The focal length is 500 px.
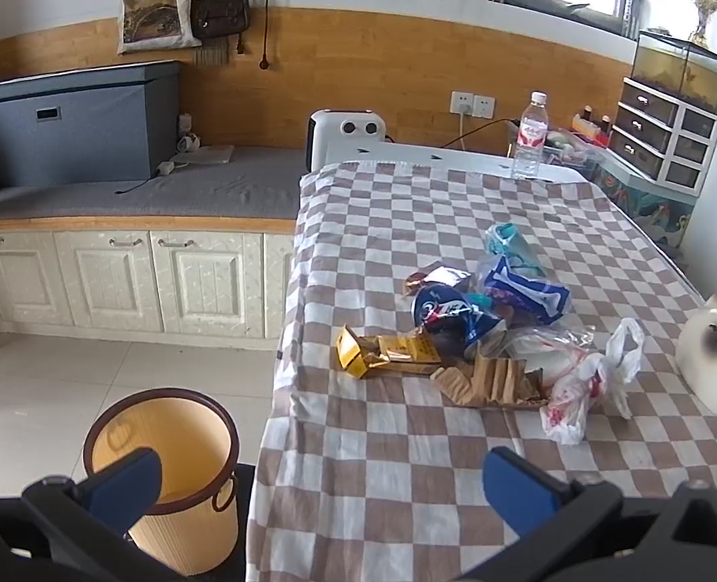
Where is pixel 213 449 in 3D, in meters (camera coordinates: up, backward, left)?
(-0.271, -0.799, 0.248)

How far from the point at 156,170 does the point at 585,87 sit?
1619 mm

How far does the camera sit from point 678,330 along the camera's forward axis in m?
0.642

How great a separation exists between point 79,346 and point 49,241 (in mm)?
403

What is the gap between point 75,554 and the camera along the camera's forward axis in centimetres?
5.8

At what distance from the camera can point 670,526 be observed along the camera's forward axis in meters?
0.064

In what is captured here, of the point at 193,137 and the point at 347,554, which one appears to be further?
the point at 193,137

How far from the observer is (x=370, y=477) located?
0.390m

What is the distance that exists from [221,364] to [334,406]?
1.186 m

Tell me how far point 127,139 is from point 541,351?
139.0 centimetres

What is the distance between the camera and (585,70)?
1667 millimetres

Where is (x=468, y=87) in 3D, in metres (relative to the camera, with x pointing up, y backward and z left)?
(0.758, -1.713, -0.415)

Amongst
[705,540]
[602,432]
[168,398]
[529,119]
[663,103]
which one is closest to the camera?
[705,540]

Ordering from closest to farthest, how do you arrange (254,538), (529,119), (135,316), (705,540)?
(705,540)
(254,538)
(529,119)
(135,316)

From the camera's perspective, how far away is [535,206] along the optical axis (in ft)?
3.175

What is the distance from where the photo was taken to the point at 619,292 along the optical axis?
28.27 inches

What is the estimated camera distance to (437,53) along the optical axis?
1646mm

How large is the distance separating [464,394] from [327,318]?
0.192m

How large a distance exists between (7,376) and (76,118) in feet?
2.946

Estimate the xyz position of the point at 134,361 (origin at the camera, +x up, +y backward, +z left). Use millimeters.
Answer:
(-226, -1516, 739)

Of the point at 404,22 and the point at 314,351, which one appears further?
the point at 404,22

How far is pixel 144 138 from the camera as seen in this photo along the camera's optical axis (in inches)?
55.12

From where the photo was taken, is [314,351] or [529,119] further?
[529,119]
